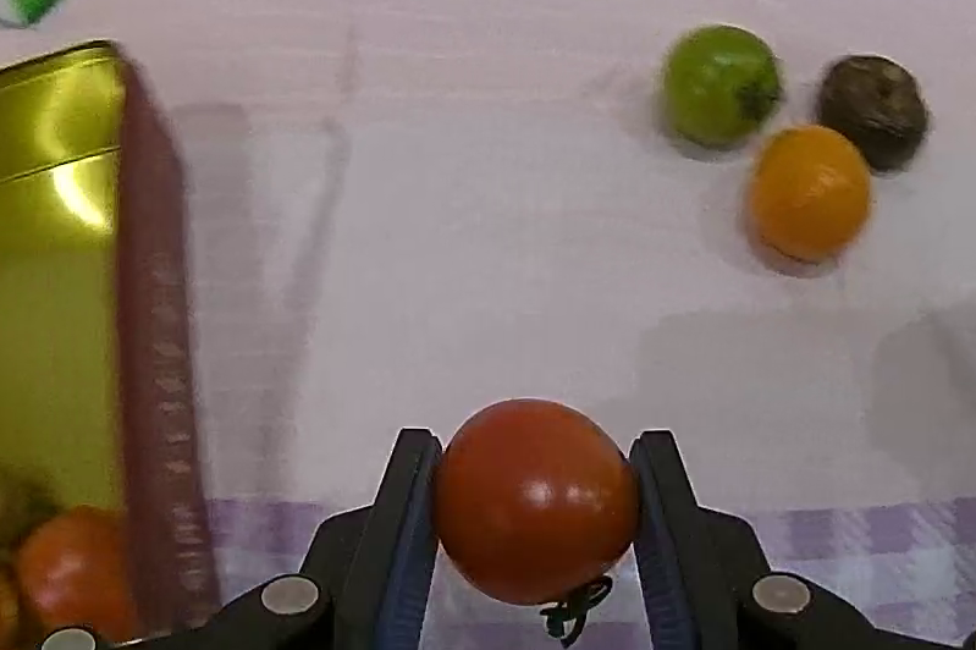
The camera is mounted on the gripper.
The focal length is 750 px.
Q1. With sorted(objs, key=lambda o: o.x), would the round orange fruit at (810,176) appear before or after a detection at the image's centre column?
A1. after

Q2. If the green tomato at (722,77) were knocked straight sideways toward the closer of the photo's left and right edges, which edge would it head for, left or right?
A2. right

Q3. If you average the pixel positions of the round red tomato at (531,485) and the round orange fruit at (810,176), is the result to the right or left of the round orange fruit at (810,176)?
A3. left

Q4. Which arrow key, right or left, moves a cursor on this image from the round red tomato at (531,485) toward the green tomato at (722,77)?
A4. right

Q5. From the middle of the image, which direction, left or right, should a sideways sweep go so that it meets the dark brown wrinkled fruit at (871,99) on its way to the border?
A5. right

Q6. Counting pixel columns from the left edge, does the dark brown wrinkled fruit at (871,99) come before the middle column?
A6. no

